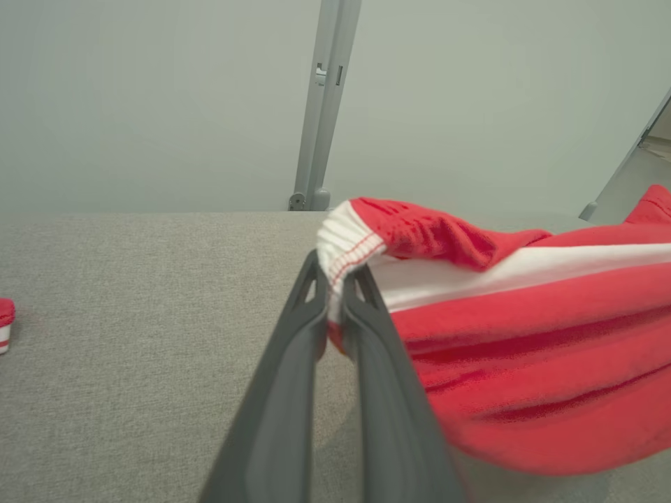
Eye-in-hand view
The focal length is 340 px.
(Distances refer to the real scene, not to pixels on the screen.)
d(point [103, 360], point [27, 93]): 47.0 cm
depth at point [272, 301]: 28.3 cm
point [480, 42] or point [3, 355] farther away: point [480, 42]
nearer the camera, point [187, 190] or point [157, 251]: point [157, 251]
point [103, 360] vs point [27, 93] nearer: point [103, 360]
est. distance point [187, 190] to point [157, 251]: 34.8 cm
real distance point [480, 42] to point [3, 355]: 80.0 cm
